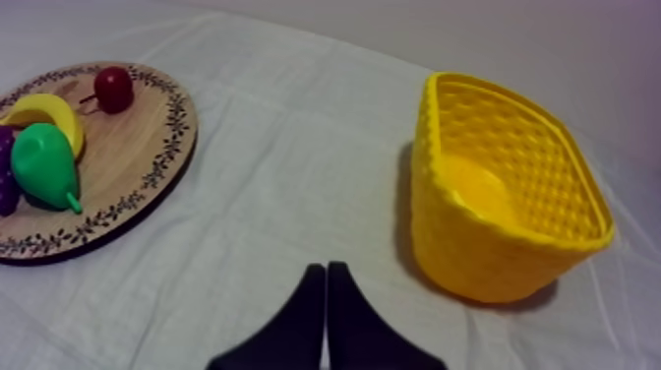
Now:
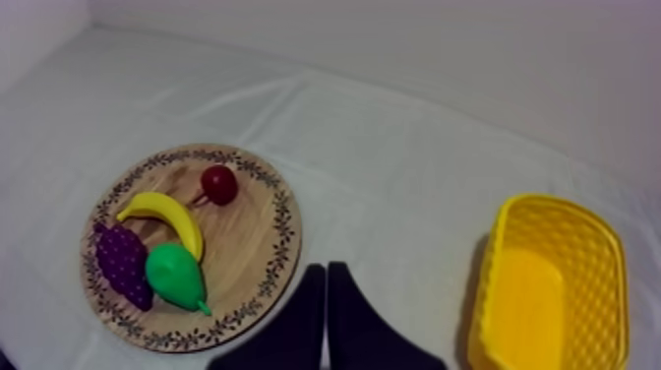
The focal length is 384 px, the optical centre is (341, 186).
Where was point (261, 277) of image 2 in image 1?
[146, 171]
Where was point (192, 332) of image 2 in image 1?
[56, 233]
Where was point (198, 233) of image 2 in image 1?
[79, 129]
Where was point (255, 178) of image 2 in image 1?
[149, 86]
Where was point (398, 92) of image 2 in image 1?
[306, 31]
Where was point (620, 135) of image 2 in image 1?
[538, 65]
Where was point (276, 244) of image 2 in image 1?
[167, 138]
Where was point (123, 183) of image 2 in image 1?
[9, 98]
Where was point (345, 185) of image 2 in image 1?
[249, 94]
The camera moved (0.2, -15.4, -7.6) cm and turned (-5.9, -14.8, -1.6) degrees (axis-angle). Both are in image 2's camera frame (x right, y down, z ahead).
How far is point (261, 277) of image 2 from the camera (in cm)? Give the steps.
Same point in image 1: (146, 171)
Lens distortion: too large to triangulate
Depth: about 41.7 cm
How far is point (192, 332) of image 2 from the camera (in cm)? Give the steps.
Same point in image 1: (56, 233)
Lens distortion: too large to triangulate
Depth: about 37.2 cm
